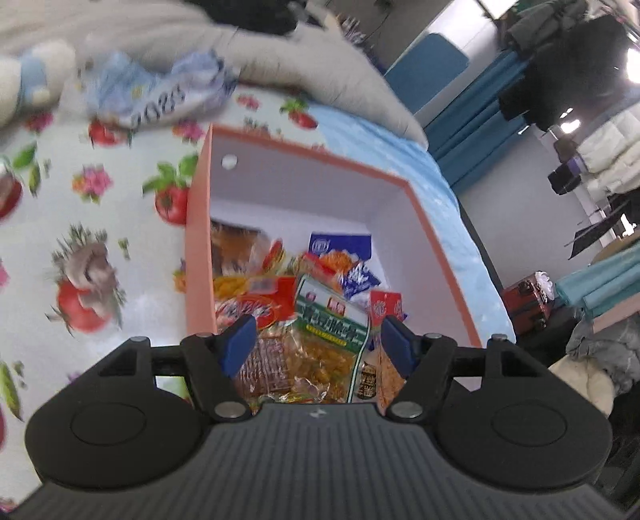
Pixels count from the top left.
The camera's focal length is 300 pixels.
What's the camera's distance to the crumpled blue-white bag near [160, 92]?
33.9 cm

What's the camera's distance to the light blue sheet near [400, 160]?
74.3 cm

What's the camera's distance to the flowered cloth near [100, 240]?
26.5 cm

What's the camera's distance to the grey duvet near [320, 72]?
61.7 cm

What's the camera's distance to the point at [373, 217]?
49.3 cm

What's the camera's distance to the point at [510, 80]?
160.7 cm

